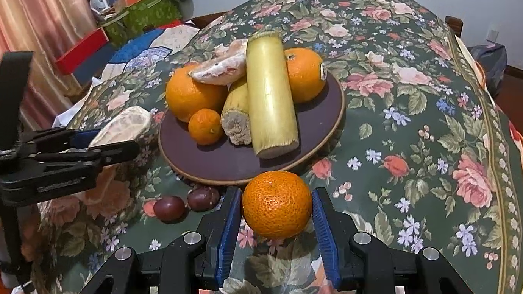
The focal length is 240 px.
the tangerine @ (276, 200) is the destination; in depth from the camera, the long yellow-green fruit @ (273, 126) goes closer
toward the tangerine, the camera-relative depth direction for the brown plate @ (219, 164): closer
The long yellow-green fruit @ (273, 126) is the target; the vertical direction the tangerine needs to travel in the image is up.
